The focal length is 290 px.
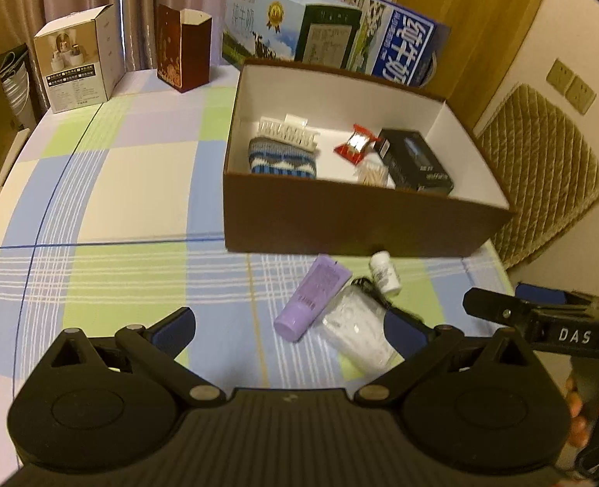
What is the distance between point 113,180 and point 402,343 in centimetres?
39.2

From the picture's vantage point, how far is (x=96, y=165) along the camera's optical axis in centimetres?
33.7

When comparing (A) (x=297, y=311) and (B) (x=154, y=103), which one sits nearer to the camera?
(A) (x=297, y=311)

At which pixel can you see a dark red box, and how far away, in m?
[183,48], 0.382 m

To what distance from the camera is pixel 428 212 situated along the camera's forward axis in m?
0.272

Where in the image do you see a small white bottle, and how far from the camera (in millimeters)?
(385,273), 309 millimeters

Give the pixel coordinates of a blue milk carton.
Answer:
(398, 44)

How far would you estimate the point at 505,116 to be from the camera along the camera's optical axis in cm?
65.3

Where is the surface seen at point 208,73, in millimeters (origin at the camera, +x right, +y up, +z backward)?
(-175, 330, -472)

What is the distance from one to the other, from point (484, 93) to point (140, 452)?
3.580ft

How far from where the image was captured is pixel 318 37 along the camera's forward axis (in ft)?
1.237

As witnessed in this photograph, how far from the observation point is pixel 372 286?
0.990ft

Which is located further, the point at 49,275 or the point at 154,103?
the point at 154,103

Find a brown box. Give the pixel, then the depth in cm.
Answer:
(360,223), 28.1 cm

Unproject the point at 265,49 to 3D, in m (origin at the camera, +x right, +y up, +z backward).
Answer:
(-0.057, 0.347, -0.429)

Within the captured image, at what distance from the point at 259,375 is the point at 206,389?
20.8 centimetres

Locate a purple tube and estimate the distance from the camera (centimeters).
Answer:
[311,300], 27.4 centimeters

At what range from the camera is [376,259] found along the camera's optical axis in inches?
12.64

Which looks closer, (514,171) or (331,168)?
(331,168)

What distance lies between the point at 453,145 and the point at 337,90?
8.12 inches

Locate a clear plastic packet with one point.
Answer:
[360, 335]

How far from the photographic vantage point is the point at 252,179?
0.722 feet

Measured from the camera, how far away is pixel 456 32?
52.3 cm
